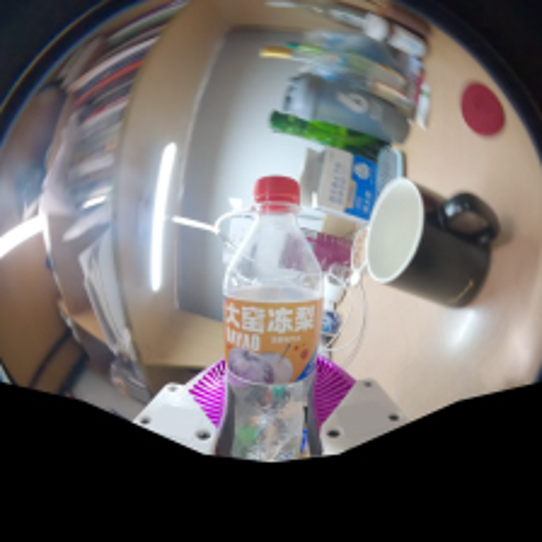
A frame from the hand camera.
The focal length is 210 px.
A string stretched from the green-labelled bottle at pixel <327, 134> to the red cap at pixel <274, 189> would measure 36.7 cm.
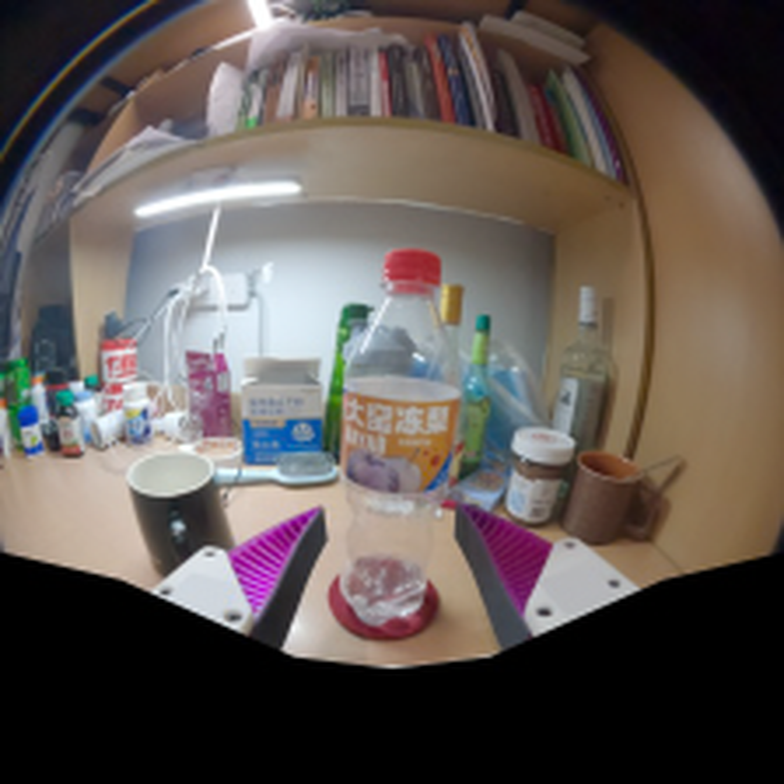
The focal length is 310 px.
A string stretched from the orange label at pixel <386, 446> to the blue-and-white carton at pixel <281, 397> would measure 34.1 cm.
